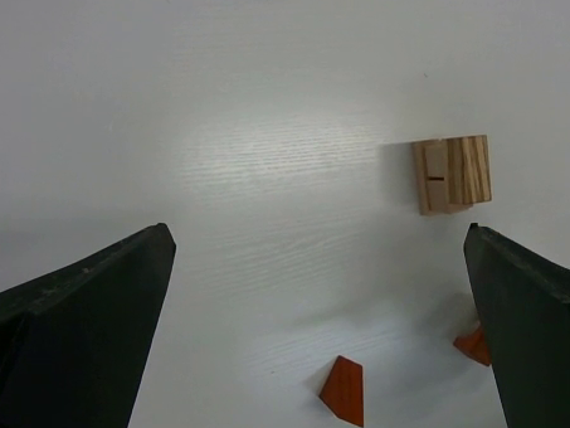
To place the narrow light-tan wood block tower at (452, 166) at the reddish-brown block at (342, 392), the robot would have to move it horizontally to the left in the image.
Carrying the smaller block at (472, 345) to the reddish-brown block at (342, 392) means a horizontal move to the left in the frame.
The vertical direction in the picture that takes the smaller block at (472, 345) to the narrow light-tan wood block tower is up.
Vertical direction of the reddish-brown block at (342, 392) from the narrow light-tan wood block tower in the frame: down
